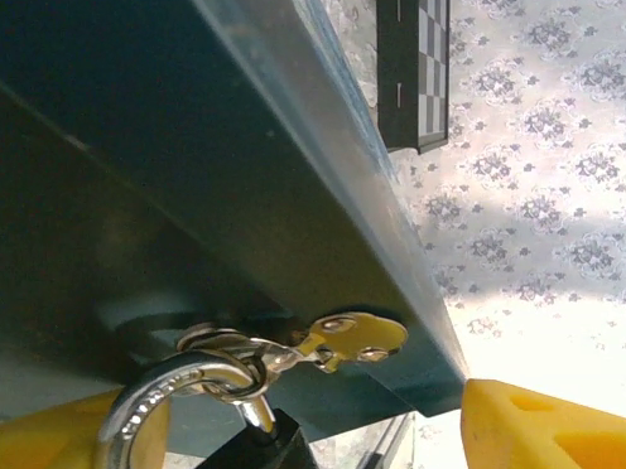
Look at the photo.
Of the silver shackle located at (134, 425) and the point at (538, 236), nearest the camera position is the silver shackle located at (134, 425).
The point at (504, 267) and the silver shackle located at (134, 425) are 69.2 centimetres apart.
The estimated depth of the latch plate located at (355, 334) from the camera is 8.0 centimetres.
